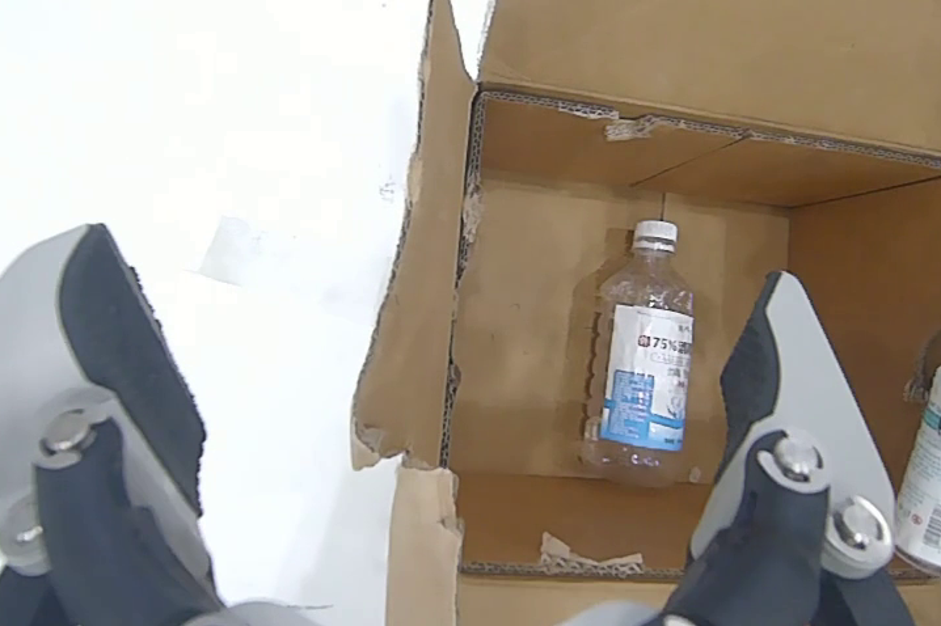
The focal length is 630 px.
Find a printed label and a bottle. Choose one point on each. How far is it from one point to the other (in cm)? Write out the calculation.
Printed label: at (645, 401), depth ~ 40.9 cm
Bottle: at (645, 311), depth ~ 42.0 cm
Difference in the image plane ~ 5.8 cm
Depth difference = 42.0 - 40.9 = 1.1 cm
Distance = sqrt(difference in the image plane**2 + depth difference**2) = sqrt(5.8**2 + 1.1**2) = 5.9 cm
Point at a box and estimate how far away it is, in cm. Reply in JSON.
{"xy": [785, 60], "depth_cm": 30.1}
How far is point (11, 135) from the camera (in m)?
0.42
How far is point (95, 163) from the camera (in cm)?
42.8
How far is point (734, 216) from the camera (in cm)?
49.5
